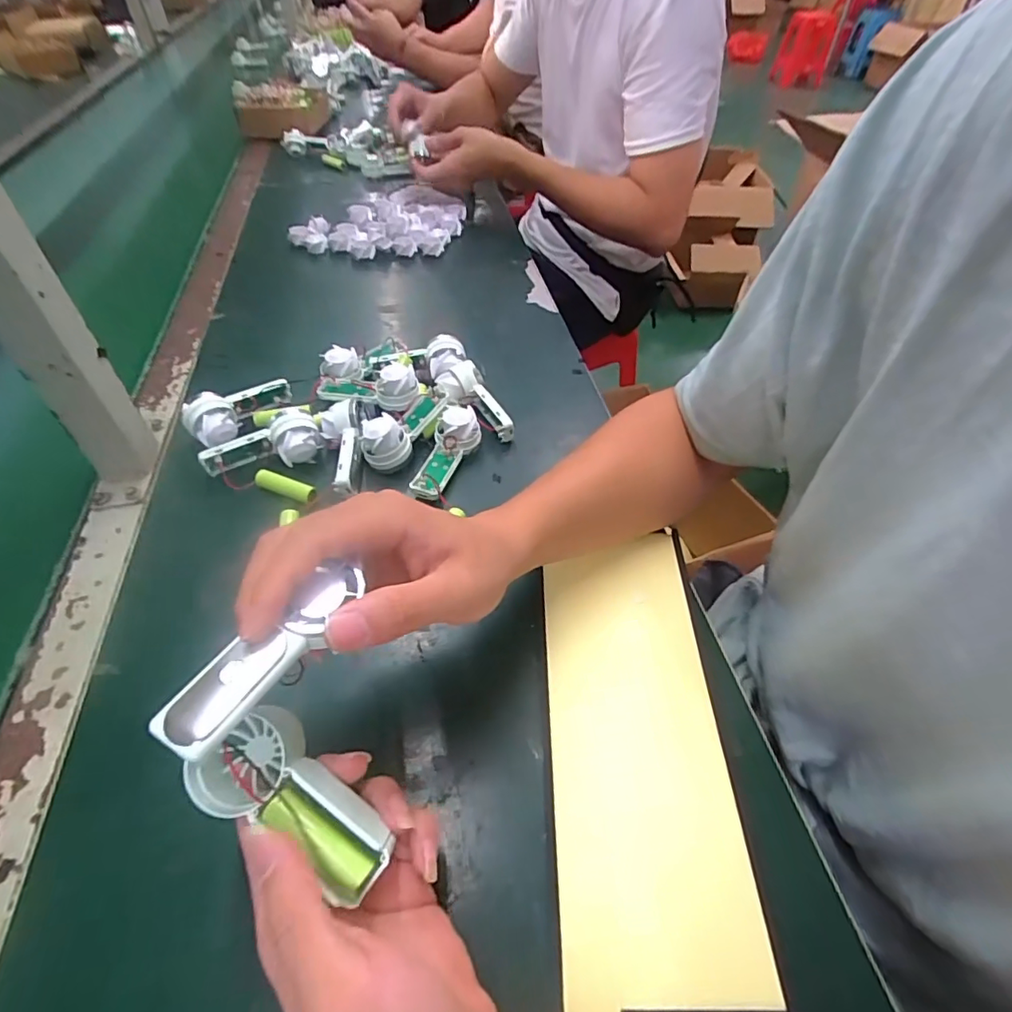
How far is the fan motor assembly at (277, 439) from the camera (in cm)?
45.4
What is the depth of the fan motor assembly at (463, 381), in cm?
51.3
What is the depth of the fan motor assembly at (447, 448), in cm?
45.9
